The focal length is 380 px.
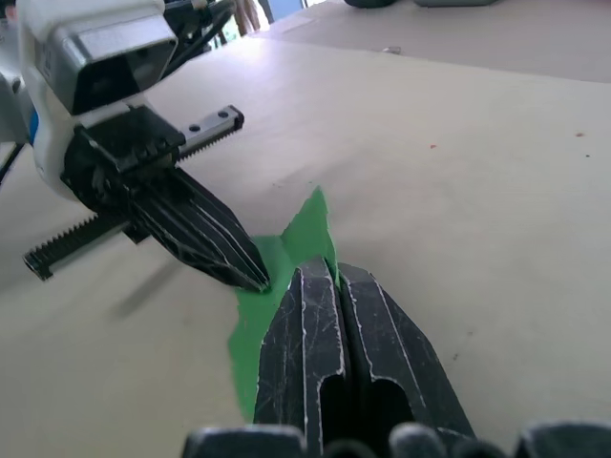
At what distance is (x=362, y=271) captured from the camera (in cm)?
8.4

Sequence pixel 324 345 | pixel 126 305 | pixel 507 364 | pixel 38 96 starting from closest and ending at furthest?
pixel 324 345
pixel 507 364
pixel 38 96
pixel 126 305

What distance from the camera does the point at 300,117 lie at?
0.987ft

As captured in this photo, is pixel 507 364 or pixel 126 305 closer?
pixel 507 364

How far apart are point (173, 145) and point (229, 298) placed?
2.93 inches

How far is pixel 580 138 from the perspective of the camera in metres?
0.194

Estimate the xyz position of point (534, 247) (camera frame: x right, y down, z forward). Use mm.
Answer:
(94, 9, 152)

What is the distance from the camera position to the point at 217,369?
0.150m

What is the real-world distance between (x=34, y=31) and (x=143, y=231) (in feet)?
0.301

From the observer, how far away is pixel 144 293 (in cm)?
19.7

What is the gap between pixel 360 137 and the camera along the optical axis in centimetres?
25.3

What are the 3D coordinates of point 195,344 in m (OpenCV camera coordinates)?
(-0.049, 0.052, 0.163)

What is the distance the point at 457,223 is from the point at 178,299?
141mm

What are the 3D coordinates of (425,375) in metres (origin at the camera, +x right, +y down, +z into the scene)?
(0.020, 0.025, 0.061)

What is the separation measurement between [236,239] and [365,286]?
0.316ft

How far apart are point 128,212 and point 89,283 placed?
2.94 inches

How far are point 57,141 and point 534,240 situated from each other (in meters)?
0.206

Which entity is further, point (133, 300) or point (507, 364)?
point (133, 300)

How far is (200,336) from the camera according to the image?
6.49 inches

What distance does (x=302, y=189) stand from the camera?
0.737 ft

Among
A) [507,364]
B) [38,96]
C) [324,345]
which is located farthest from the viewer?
[38,96]

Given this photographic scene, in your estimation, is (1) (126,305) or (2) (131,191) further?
(1) (126,305)

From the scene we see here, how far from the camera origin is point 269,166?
0.255m
